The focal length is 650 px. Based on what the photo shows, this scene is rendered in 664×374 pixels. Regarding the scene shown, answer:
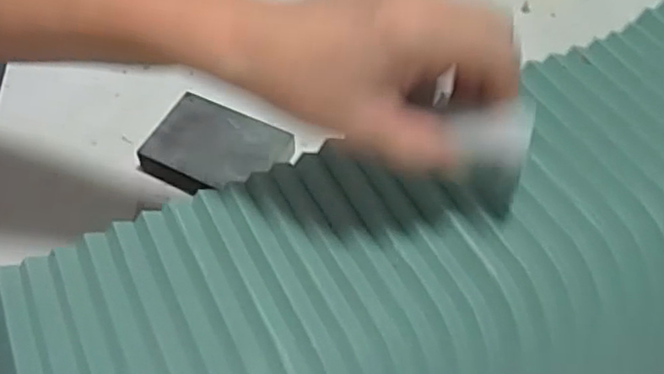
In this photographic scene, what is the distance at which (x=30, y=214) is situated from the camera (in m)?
0.50

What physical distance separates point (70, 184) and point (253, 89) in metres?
0.28

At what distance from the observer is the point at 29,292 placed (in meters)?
0.33

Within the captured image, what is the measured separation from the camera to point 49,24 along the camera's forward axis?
289mm

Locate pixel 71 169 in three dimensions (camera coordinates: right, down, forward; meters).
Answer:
(-0.210, -0.015, 0.508)

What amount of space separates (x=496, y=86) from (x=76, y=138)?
14.38 inches

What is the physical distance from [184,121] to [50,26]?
21.3 cm

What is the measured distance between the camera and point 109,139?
521 mm

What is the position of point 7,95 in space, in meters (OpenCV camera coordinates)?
(-0.282, -0.079, 0.535)

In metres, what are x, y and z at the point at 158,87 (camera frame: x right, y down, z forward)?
(-0.150, -0.086, 0.541)

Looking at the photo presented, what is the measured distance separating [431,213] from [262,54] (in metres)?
0.13

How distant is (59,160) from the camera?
0.51 metres

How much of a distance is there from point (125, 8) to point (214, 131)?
21.6cm

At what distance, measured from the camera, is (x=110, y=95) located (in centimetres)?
54.0

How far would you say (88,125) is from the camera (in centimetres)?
52.6

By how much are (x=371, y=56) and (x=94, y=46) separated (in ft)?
0.46

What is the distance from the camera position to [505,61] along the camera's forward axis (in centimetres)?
28.4

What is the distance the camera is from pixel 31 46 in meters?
0.31
